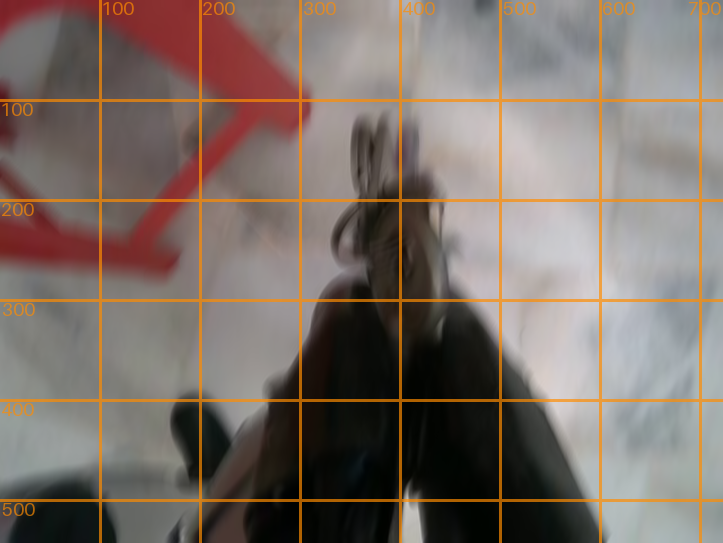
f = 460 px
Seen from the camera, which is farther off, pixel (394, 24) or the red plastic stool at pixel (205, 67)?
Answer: pixel (394, 24)
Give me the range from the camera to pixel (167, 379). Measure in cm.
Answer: 67.8
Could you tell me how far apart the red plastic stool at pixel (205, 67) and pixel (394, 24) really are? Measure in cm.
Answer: 33.3
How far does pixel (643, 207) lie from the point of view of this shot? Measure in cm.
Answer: 62.9
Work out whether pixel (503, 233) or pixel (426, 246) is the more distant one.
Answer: pixel (503, 233)
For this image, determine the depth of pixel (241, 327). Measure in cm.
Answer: 66.6
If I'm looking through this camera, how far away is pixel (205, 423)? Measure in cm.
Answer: 66.0
